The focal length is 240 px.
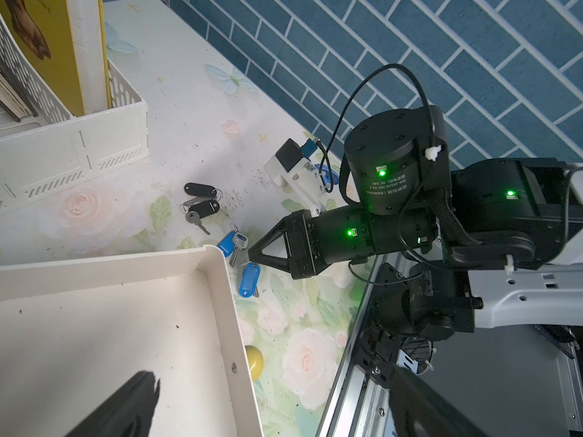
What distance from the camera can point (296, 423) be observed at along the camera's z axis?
0.292 meters

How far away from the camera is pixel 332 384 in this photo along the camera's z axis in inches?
13.34

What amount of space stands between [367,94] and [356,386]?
0.505 metres

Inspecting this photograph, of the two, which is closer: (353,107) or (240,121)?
(240,121)

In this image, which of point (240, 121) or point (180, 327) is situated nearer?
point (180, 327)

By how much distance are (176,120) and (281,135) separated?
211mm

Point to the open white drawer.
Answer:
(81,264)

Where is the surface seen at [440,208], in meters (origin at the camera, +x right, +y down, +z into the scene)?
(0.119, -0.006, 0.208)

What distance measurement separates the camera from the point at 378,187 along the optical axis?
20.3 cm

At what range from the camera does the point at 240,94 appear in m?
0.533

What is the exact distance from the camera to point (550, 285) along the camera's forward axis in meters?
0.274

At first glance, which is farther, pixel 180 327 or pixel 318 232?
pixel 318 232

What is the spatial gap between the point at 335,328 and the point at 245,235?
0.637ft

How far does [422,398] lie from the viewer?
0.075 meters

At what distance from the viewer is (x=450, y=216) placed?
0.686 ft

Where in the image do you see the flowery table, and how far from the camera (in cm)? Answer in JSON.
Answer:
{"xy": [194, 113], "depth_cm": 44.5}

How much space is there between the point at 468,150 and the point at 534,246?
15.11 inches

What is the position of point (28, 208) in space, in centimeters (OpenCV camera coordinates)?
(-30.3, -1.1, 25.8)

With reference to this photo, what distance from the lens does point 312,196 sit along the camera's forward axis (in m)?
0.295
